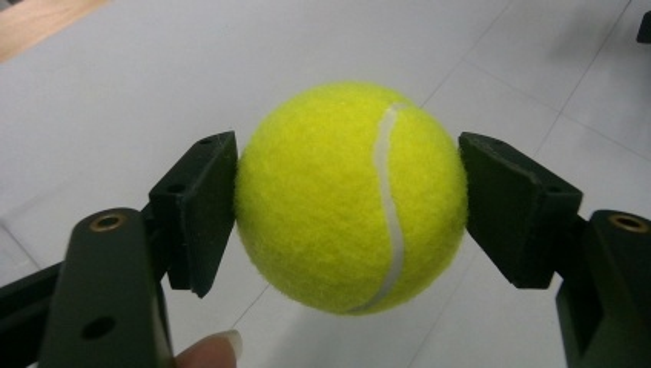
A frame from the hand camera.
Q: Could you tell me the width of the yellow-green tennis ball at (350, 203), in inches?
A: My estimate is 2.6 inches.
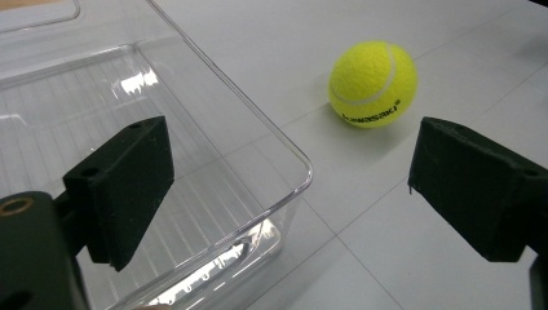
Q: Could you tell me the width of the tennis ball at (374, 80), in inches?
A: My estimate is 2.4 inches.
